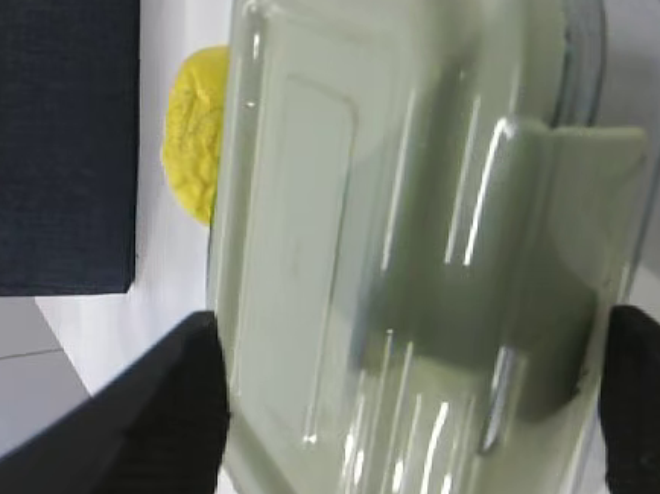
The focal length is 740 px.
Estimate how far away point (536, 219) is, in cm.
10.0
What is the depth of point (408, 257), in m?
0.109
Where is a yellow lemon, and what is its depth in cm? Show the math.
Location: (193, 119)
Endpoints: (185, 210), (200, 52)
Apparent size = √((200 - 185)² + (210 - 52)²) = 159 px
Real size ≈ 5.5 cm
Depth = focal length · real size / apparent size = 740 · 5.5 / 159 = 25.6 cm
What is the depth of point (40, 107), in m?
0.395
